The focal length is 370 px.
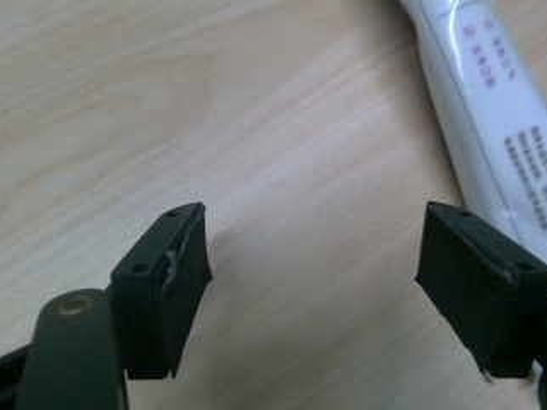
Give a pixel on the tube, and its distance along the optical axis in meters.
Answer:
(515, 146), 0.113 meters

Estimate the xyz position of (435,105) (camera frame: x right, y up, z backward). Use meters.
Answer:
(0.056, 0.034, -0.126)

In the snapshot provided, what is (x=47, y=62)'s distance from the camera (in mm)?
133

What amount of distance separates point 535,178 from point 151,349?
11.7 centimetres

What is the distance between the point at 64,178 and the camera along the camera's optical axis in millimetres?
125

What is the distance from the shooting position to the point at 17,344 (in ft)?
0.373

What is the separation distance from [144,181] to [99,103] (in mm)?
33

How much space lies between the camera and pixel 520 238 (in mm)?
114

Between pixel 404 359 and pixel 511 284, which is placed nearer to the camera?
pixel 511 284

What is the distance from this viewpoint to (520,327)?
0.066 metres

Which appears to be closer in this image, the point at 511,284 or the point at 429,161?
the point at 511,284

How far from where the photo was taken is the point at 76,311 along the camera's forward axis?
0.063 metres

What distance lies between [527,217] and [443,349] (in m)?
0.050

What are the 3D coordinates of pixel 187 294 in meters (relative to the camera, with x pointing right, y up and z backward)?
(-0.019, -0.020, -0.081)

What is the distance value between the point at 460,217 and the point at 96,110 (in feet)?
0.396

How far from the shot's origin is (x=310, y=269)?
0.405 feet

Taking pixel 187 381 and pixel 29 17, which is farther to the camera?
pixel 29 17

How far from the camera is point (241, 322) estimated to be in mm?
119
